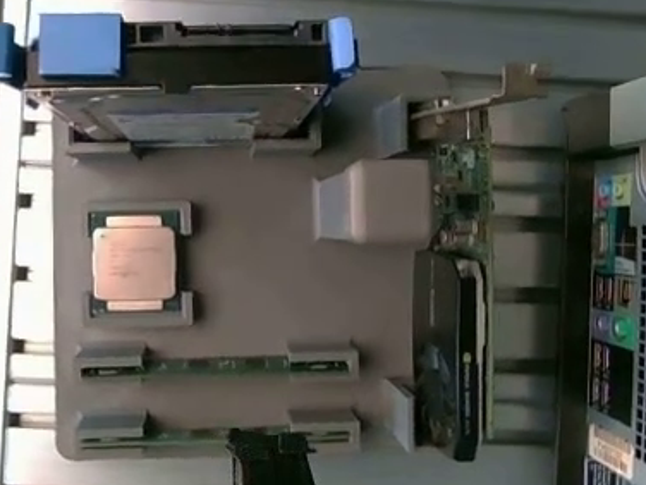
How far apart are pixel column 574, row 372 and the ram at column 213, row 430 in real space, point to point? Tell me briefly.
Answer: Estimated: 197 millimetres.
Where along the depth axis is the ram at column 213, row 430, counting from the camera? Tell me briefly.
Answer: Roughly 364 millimetres from the viewpoint.
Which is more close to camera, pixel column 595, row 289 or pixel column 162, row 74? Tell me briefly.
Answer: Should be pixel column 162, row 74.
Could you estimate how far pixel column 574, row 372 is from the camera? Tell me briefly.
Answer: 390 millimetres or so.
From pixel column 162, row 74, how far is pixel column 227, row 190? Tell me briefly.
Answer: approx 152 millimetres
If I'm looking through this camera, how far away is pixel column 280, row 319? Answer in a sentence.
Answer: The camera is 367 millimetres from pixel column 280, row 319.
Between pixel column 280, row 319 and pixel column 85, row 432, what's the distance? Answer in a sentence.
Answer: The distance is about 116 millimetres.
